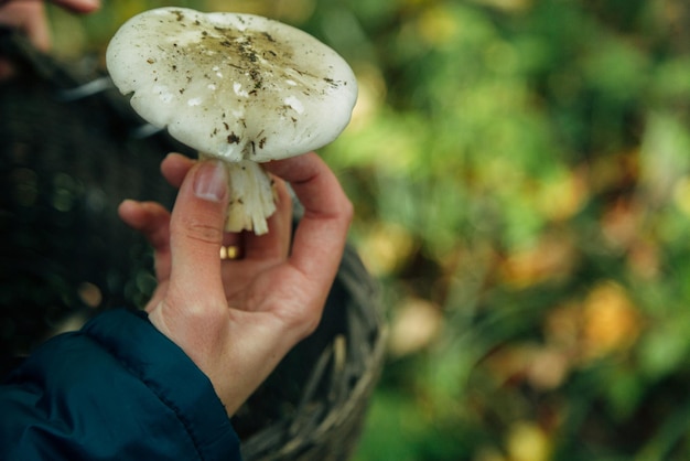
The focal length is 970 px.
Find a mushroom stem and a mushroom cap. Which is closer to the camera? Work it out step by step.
Mushroom stem: pixel (248, 195), depth ≈ 39.0 cm
Mushroom cap: pixel (232, 83), depth ≈ 34.2 cm
Depths: 34.2 < 39.0
Closer: mushroom cap
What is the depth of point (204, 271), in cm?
34.9
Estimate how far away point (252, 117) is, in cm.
33.6
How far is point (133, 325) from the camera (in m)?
0.346
